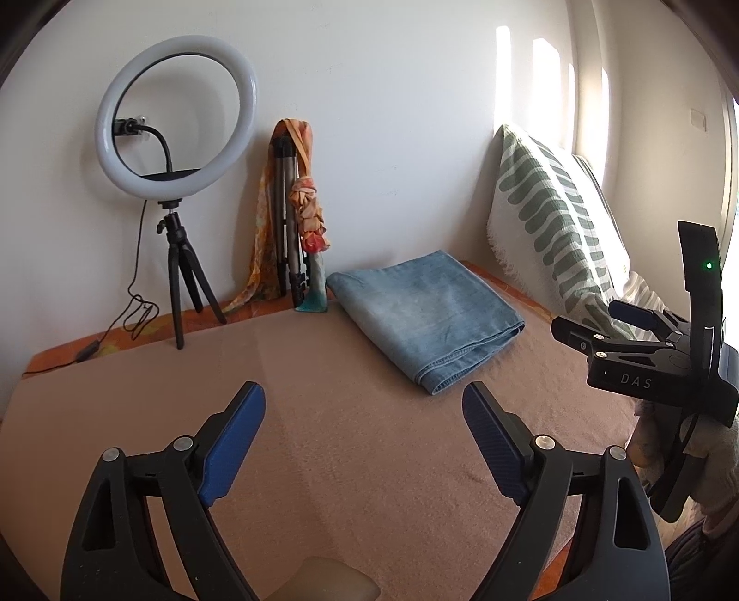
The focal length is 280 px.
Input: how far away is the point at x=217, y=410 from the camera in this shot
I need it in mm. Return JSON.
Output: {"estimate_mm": 294}
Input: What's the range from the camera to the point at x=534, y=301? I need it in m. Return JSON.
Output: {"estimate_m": 0.569}
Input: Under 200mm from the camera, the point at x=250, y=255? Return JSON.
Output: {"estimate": false}
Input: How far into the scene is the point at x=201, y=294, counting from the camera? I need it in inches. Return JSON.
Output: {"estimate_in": 18.6}
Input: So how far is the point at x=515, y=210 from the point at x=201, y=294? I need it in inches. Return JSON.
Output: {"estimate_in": 28.6}
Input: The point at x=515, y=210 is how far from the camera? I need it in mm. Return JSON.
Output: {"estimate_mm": 604}
